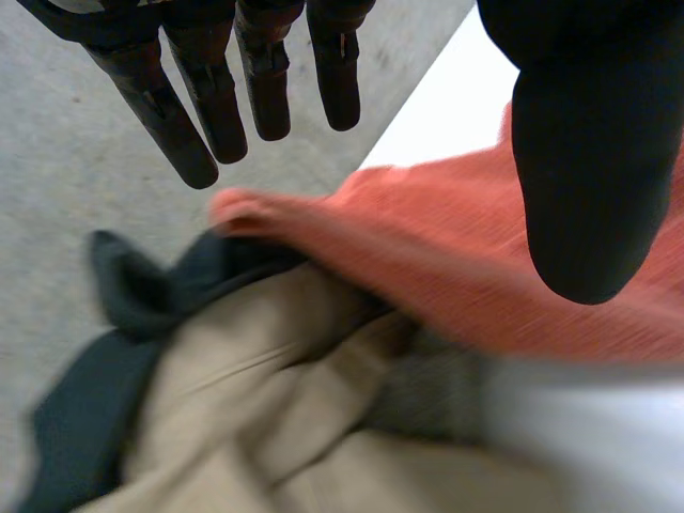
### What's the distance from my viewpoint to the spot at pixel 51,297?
roughly 45.1 cm

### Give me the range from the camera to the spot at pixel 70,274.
roughly 45.8 cm

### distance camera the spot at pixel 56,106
roughly 44.6 cm

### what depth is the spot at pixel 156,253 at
roughly 49.8 cm

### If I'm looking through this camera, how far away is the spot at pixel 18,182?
roughly 43.3 cm

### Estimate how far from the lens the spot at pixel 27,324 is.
roughly 44.2 cm

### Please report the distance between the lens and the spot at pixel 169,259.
roughly 50.4 cm

